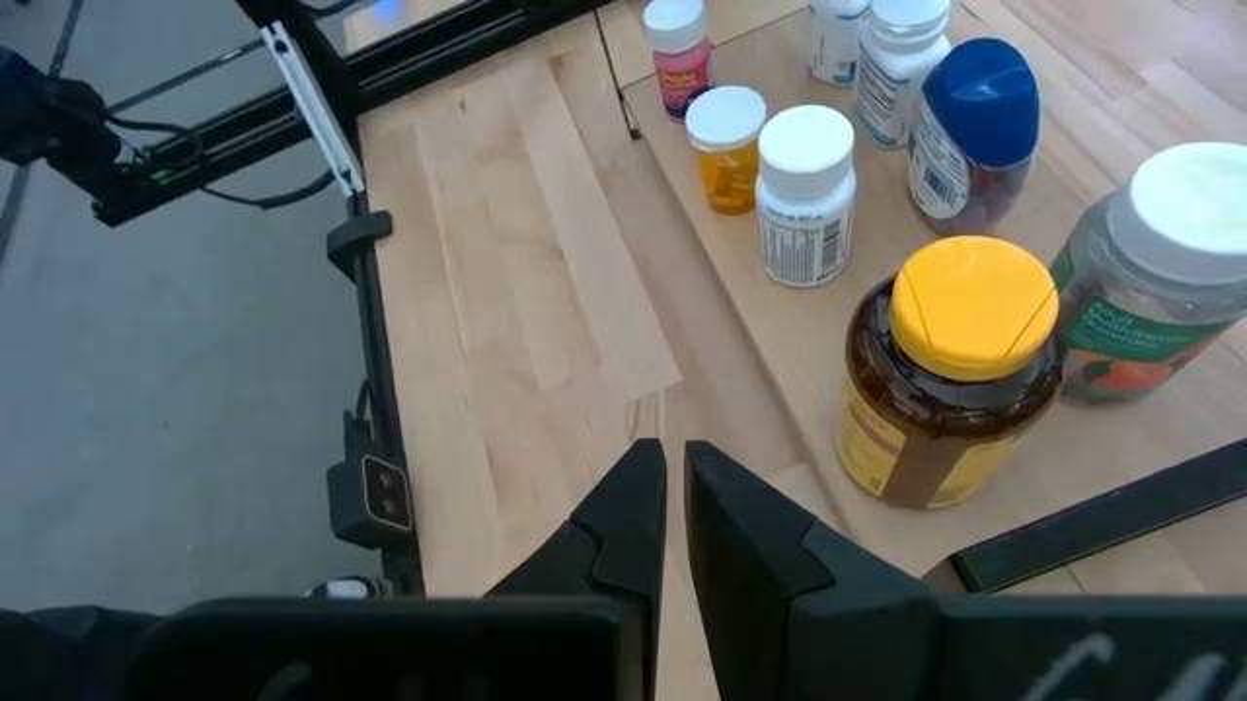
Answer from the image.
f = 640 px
Any idea how wide the white cap at (807, 133) is?
Approx. 4.0 cm

How far does the white-capped medicine bottle at (807, 176) extend at its longest?
Approx. 9.5 cm

Can you tell me whether the yellow cap at (977, 304) or the label at (938, 162) is closer to the camera?
The yellow cap

What's the grasp width for the white-capped medicine bottle at (807, 176)?
Approx. 4.6 cm

